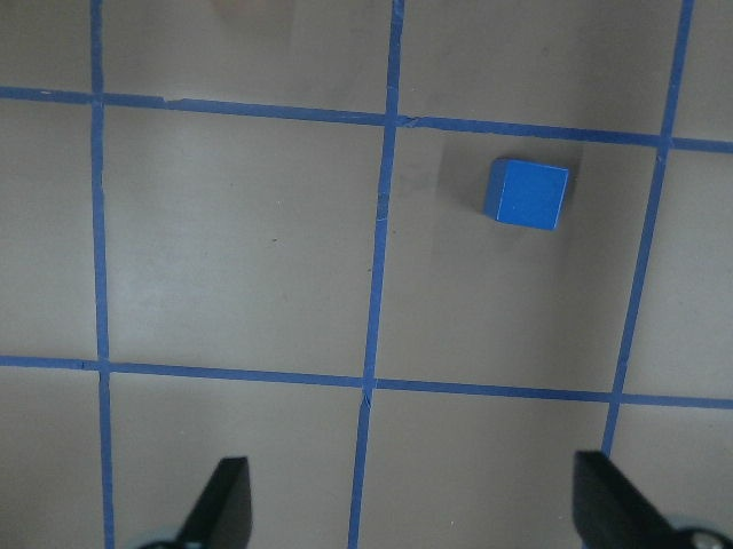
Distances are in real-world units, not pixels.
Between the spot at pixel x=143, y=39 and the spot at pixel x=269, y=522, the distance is 45.8 centimeters.
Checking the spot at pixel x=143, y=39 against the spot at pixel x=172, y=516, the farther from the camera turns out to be the spot at pixel x=172, y=516.
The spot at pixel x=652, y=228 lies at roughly 47.5 centimeters from the camera.
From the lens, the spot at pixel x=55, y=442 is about 50.8 centimeters away.
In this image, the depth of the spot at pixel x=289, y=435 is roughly 51.1 centimeters.
